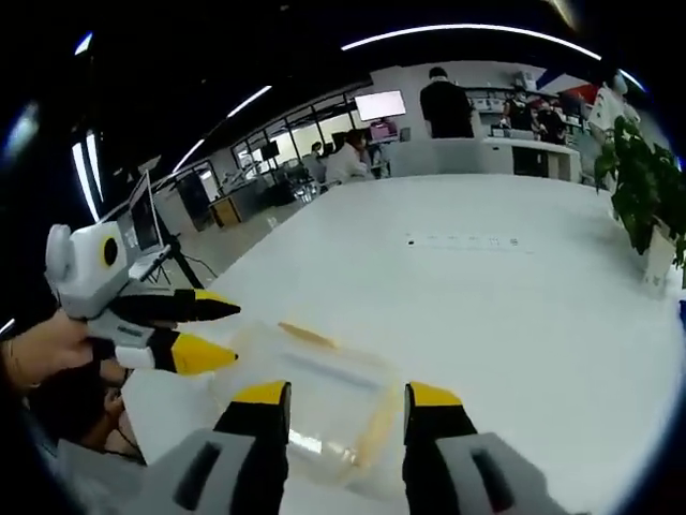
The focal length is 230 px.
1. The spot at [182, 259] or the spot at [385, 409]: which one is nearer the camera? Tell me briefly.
Looks like the spot at [385, 409].
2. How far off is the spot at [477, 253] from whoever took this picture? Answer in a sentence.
That's 0.34 meters.
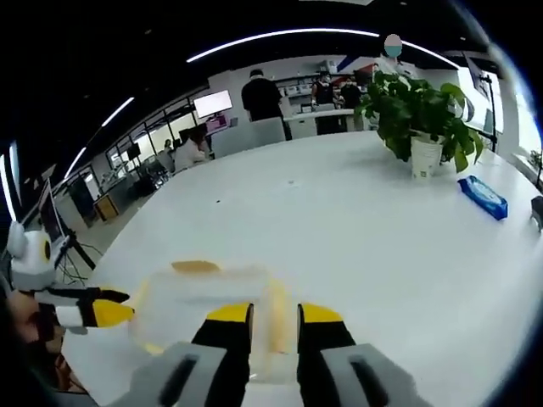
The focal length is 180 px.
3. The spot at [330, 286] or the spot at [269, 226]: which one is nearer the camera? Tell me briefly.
Looks like the spot at [330, 286].
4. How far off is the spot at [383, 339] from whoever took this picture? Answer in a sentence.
That's 0.13 meters.
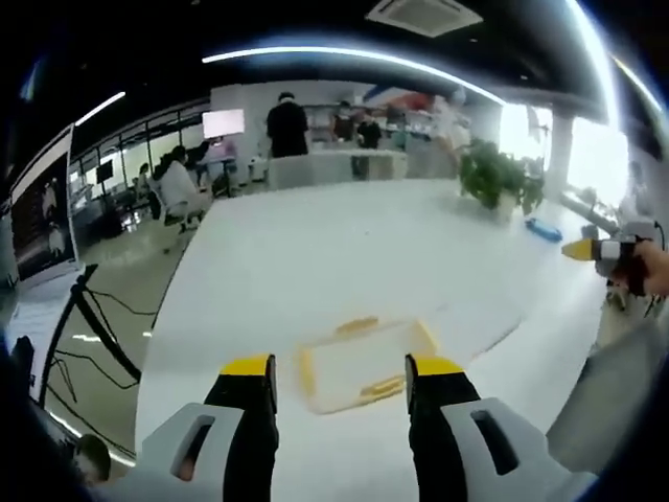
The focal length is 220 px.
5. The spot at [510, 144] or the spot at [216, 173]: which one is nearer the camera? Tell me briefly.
Looks like the spot at [216, 173].
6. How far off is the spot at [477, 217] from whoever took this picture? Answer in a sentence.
That's 0.72 meters.
